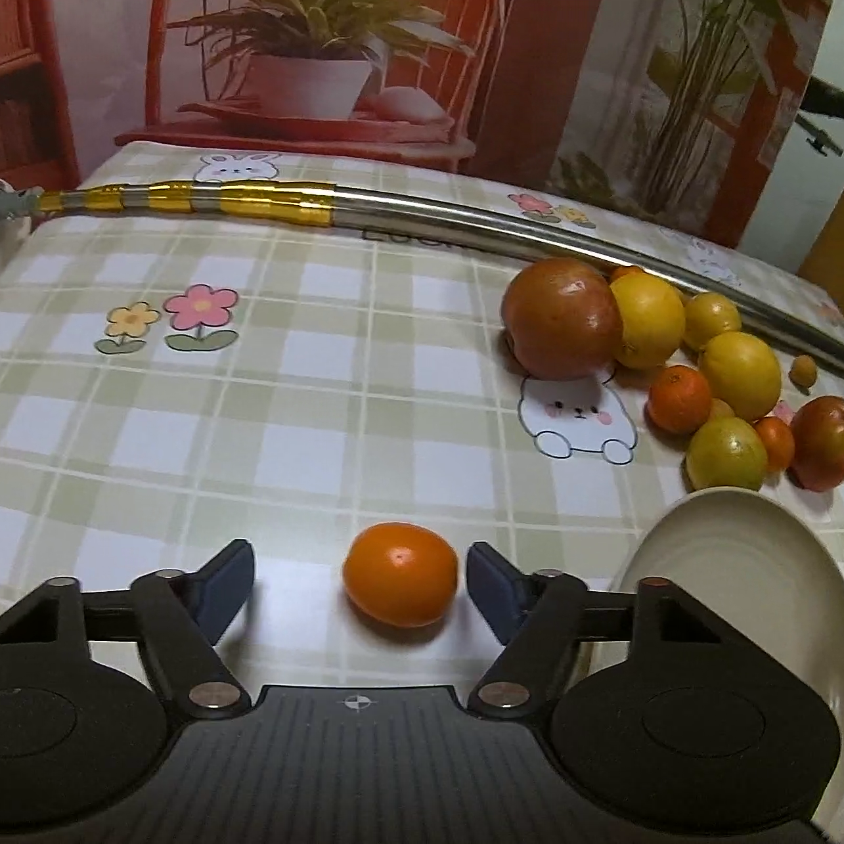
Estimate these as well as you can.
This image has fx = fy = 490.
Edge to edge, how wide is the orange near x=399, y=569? About 1.4 inches
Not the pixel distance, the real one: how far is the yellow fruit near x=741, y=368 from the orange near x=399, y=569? About 9.5 inches
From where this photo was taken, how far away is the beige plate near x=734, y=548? About 7.4 inches
